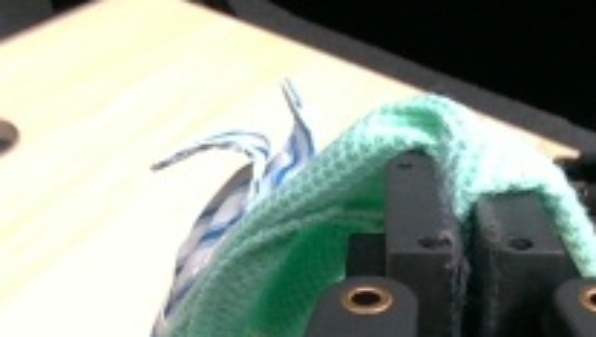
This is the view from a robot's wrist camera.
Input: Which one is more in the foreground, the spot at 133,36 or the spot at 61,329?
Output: Of the spot at 133,36 and the spot at 61,329, the one in front from the camera's view is the spot at 61,329.
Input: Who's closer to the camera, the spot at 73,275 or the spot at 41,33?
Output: When the spot at 73,275 and the spot at 41,33 are compared by distance to the camera, the closer is the spot at 73,275.
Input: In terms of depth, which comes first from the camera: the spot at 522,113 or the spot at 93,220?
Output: Of the spot at 522,113 and the spot at 93,220, the lower depth value goes to the spot at 93,220.
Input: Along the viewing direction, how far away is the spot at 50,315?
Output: The camera sees the spot at 50,315 at a depth of 340 millimeters.
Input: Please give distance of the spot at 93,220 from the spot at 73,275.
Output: The estimated distance from the spot at 73,275 to the spot at 93,220 is 42 millimeters.
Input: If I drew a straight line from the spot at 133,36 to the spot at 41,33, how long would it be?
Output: The spot at 133,36 and the spot at 41,33 are 72 millimeters apart.
